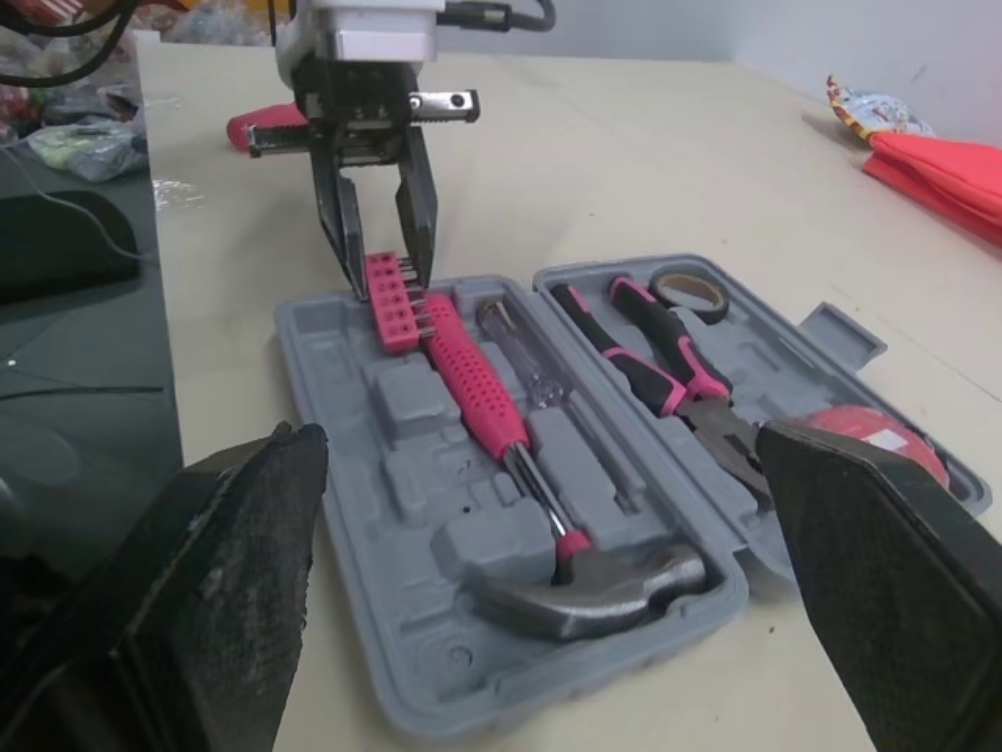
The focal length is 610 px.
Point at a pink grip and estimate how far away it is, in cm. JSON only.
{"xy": [489, 408], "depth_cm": 23.8}
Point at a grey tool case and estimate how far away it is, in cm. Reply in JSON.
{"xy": [423, 513], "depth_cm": 20.7}
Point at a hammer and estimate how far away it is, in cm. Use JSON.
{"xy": [600, 596], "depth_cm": 18.3}
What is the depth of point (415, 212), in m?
0.276
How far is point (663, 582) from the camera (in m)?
0.192
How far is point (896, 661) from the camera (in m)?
0.066
